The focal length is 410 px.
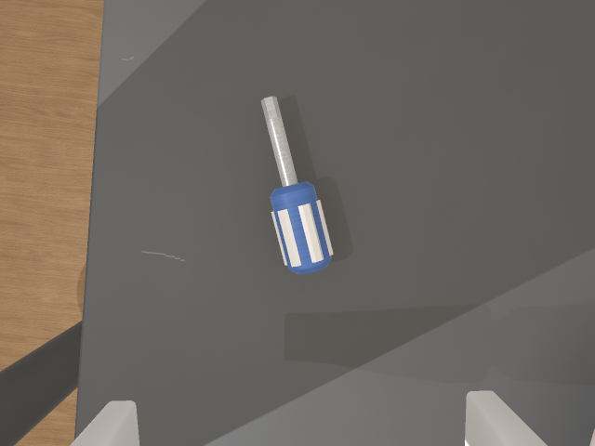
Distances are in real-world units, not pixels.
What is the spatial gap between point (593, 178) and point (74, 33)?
927mm

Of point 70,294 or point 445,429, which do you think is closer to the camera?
point 445,429

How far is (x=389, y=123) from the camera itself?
20.0cm

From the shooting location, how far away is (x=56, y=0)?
809 millimetres

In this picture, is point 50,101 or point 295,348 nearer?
point 295,348

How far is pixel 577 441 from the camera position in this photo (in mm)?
216

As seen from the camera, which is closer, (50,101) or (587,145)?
(587,145)

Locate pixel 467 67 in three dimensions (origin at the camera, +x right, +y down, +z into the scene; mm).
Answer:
(83, -76, 198)

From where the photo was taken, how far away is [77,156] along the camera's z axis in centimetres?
83.8

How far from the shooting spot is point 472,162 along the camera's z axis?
0.664 feet

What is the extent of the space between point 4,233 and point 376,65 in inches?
36.65

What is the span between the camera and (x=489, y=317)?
21.0 centimetres

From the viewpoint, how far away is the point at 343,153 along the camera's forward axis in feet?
0.662

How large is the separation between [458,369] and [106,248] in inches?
7.57

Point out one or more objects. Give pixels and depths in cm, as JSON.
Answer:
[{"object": "screwdriver", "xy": [296, 205], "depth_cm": 18.2}]

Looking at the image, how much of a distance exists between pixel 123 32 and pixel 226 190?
0.298ft

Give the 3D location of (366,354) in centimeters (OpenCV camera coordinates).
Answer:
(3.6, 6.9, 21.1)

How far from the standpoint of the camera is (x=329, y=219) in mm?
205
